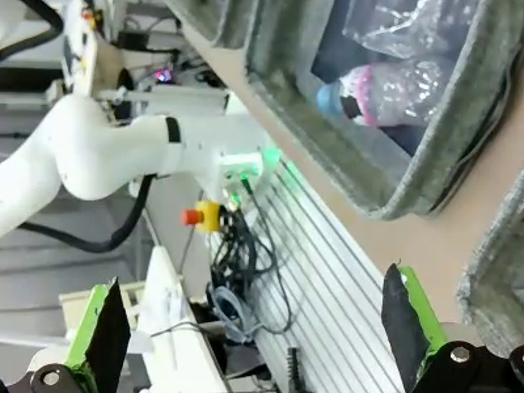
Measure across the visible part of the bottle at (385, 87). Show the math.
Actual size ≈ 5.7 cm
Opposite edges: (382, 61), (390, 126)
Size in pixels = sqrt((390 - 382)^2 + (126 - 61)^2) = 65 px
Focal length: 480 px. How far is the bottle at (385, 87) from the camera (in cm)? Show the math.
Depth = focal length * actual size / size in pixels = 480 * 5.7 / 65 = 42.1 cm
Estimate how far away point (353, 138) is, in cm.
49.1
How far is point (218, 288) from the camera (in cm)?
102.1
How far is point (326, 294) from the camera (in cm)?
76.9
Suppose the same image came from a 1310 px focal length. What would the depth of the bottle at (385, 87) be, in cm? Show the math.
Depth = focal length * actual size / size in pixels = 1310 * 5.7 / 65 = 114.9 cm
